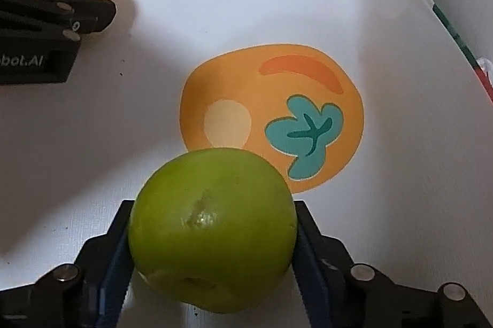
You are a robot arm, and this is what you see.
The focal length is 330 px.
[request] Based on the photo, is the green fruit at (214,217) narrow enough to grip with fingers that open to 6.2 centimetres? Reply YES or NO.
[reply] YES.
[request] For moving the fruit-print cloth at (282,33) to the green fruit at (214,217), state the direction in the image: up or down.
[reply] down
[request] would the green fruit at (214,217) travel farther from the camera or closer to it on its way to the fruit-print cloth at (282,33)?
[reply] farther
